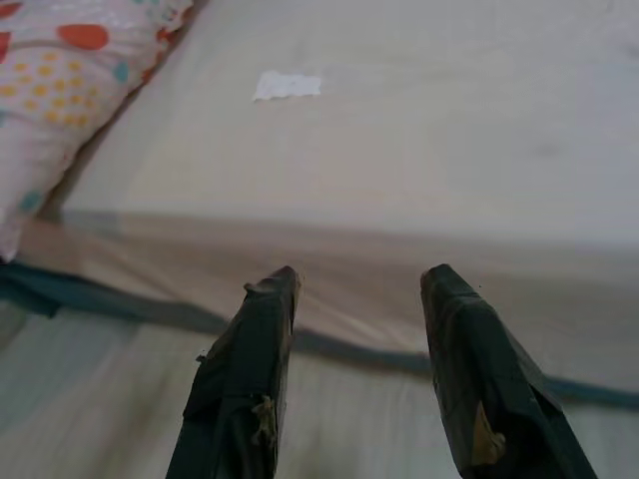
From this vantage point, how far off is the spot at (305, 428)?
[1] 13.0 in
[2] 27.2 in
[2] 27.2 in

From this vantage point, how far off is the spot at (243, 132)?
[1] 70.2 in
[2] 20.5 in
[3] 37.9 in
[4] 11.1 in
[2] 20.5 in

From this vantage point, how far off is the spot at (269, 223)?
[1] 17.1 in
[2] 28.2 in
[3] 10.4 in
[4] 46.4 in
[1] 17.1 in

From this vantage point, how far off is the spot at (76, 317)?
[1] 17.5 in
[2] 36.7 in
[2] 36.7 in

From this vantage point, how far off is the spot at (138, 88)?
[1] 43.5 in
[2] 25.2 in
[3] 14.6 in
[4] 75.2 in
[2] 25.2 in

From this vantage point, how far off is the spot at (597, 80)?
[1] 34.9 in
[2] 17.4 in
[2] 17.4 in

